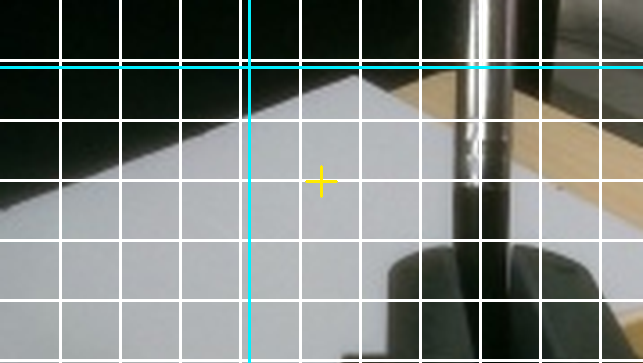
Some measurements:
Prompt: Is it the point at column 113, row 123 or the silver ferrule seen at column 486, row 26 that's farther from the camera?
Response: the point at column 113, row 123

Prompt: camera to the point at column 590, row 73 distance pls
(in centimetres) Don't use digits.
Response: two hundred four centimetres

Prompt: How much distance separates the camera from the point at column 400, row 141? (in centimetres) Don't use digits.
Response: forty-nine centimetres

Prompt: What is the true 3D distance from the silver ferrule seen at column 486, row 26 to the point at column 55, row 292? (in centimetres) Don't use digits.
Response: thirty-five centimetres

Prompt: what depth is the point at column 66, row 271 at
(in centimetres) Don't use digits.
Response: forty-one centimetres

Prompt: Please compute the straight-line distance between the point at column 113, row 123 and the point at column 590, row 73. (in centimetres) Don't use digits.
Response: one hundred sixty-one centimetres

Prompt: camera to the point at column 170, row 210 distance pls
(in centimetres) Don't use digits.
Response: forty-five centimetres

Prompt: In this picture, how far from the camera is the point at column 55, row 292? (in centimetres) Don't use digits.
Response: forty centimetres

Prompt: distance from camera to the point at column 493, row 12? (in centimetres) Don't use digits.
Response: nine centimetres

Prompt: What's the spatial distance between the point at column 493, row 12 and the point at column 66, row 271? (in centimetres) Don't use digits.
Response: thirty-six centimetres

